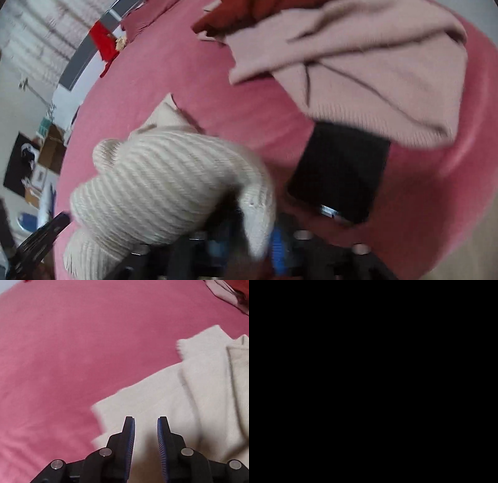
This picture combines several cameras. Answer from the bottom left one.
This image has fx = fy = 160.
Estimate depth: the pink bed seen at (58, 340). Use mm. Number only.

335

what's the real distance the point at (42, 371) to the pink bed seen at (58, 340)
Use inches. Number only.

3

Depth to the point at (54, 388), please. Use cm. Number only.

26

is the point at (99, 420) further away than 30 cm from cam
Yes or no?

No

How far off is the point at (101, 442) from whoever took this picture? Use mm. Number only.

198

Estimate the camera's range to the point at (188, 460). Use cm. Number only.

7

